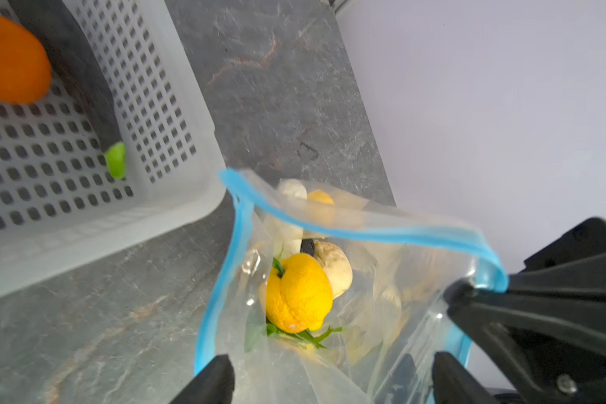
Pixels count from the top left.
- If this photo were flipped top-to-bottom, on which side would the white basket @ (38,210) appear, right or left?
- left
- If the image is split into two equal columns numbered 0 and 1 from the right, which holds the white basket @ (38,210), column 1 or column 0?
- column 1
